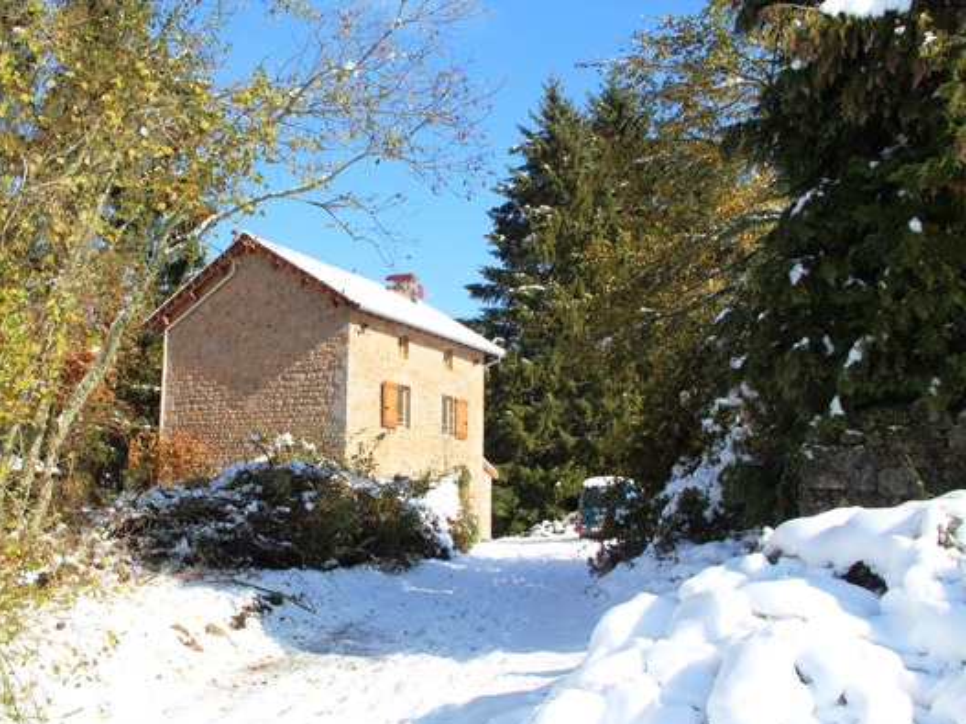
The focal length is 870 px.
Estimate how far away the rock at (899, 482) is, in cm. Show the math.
Opposite edges: (877, 487), (919, 487)
Actual size ≈ 31.1 cm
Size in pixels = 919 - 877 = 42 px
Depth = focal length × actual size / size in pixels = 870 × 31.1 / 42 = 644.2 cm
